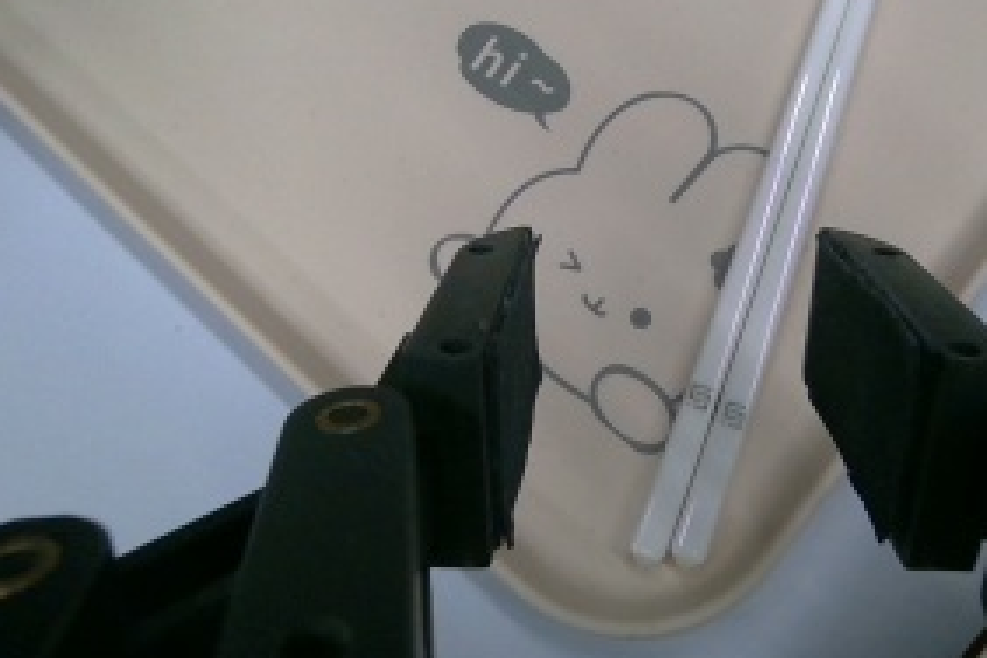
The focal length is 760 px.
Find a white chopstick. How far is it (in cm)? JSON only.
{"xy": [705, 446], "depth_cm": 16.0}
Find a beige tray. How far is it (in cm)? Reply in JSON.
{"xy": [204, 1], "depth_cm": 19.2}
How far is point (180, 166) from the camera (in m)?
0.182
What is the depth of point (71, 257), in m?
0.179
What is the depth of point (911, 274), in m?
0.092
